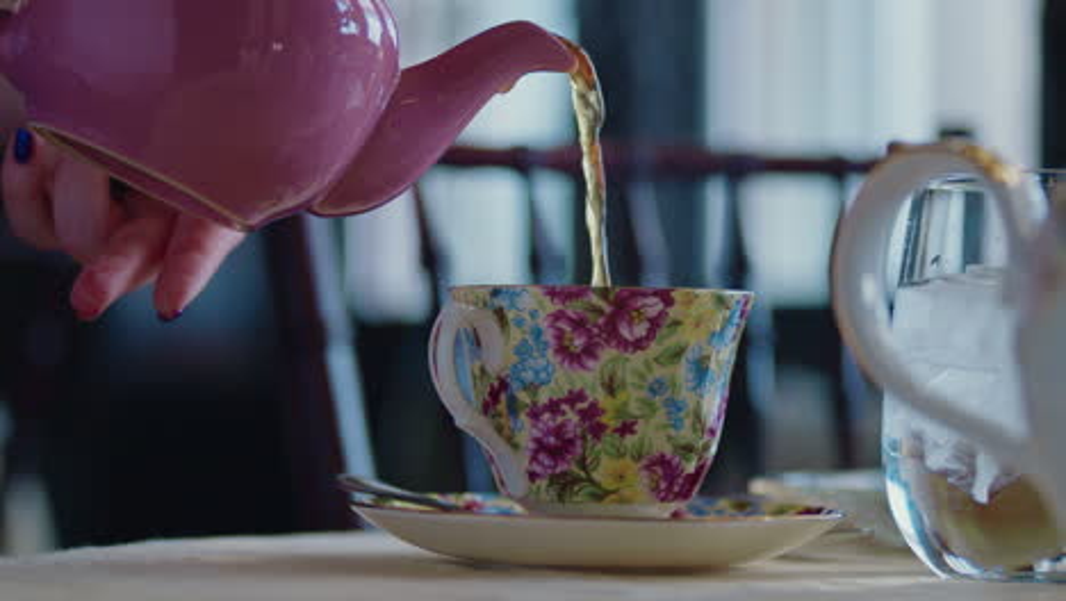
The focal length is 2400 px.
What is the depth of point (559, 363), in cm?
71.4
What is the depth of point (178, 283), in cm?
77.1
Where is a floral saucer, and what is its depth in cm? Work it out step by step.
Position in the image: (604, 536)
Edge pixels: (354, 508), (832, 527)
Size in the image = √((832 − 354)² + (527 − 508)²) = 478 px
Physical size ≈ 13.5 cm
Distance = focal length × physical size / size in the image = 2400 × 13.5 / 478 = 67.8 cm
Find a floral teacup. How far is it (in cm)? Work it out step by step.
Position in the image: (591, 390)
Edge pixels: (433, 374), (725, 404)
Size in the image = √((725 − 433)² + (404 − 374)²) = 294 px
Physical size ≈ 8.8 cm
Distance = focal length × physical size / size in the image = 2400 × 8.8 / 294 = 71.8 cm
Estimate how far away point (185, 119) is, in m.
0.69
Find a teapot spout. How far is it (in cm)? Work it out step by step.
Position in the image: (438, 112)
Edge pixels: (315, 212), (540, 28)
Size in the image = √((540 − 315)² + (212 − 28)²) = 291 px
Physical size ≈ 9.2 cm
Distance = focal length × physical size / size in the image = 2400 × 9.2 / 291 = 75.9 cm
